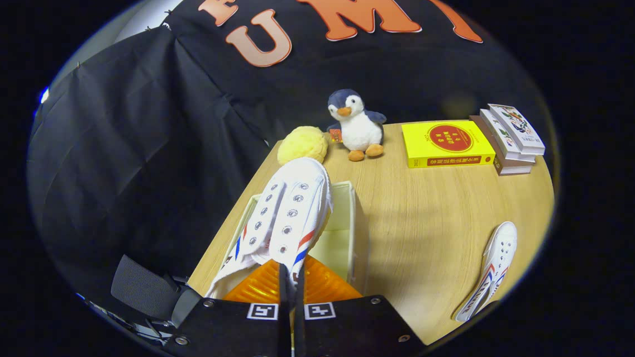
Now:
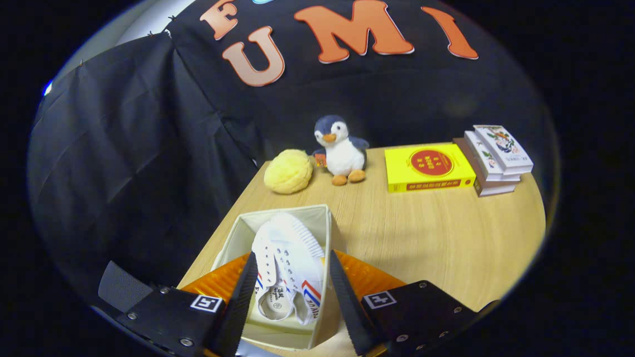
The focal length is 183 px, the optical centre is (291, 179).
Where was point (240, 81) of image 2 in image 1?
[247, 62]
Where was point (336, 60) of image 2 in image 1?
[344, 38]
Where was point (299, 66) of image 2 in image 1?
[307, 44]
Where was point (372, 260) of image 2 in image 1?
[395, 240]
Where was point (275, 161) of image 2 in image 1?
[287, 138]
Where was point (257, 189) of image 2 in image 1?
[270, 169]
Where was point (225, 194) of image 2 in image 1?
[238, 176]
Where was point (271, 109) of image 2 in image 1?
[280, 89]
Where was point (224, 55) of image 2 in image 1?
[228, 39]
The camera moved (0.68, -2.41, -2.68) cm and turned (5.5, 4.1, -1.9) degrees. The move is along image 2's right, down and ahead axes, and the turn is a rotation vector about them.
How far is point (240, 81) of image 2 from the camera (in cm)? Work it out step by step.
In image 1: (247, 62)
Lens distortion: too large to triangulate
Depth by eye ~ 78.3 cm
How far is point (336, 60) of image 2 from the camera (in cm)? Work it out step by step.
In image 1: (344, 38)
Lens distortion: too large to triangulate
Depth by eye ~ 53.2 cm
